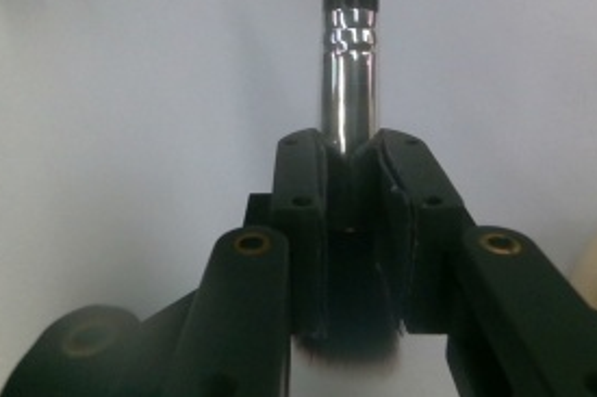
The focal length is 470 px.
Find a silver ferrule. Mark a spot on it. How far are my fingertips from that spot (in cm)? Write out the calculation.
Where the fingertips would meet: at (342, 166), depth ~ 11.2 cm
Silver ferrule: at (348, 59), depth ~ 8.3 cm
Ahead = object depth - fingertip depth = 8.3 - 11.2 = -2.9 cm
Right of the fingertips ~ -0.1 cm
Down from the fingertips ~ -2.0 cm
Distance = sqrt(ahead**2 + right**2 + down**2) = sqrt((-2.9)**2 + (-0.1)**2 + (-2.0)**2) = 3.5 cm
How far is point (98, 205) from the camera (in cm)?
19.8
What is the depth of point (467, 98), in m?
0.208
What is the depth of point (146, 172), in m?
0.203
